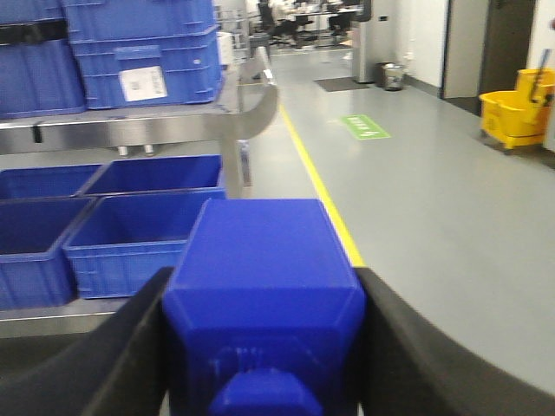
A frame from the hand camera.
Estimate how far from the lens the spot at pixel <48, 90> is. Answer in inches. 38.9 inches.
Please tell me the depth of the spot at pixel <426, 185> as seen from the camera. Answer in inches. 100.9 inches.
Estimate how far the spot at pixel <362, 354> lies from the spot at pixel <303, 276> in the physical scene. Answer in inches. 0.9 inches.
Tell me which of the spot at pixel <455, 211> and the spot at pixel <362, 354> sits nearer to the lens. The spot at pixel <362, 354>.
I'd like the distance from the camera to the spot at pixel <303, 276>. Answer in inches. 3.9 inches.
